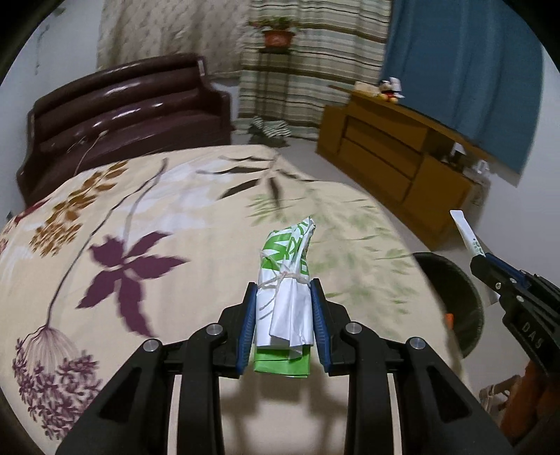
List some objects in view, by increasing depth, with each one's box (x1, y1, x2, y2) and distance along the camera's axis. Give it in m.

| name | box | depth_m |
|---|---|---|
| small toy figurine | [377, 77, 404, 104] | 1.150 |
| wooden cabinet | [317, 91, 488, 249] | 1.194 |
| black plant stand | [249, 47, 292, 148] | 1.571 |
| striped cloth | [249, 116, 291, 138] | 1.798 |

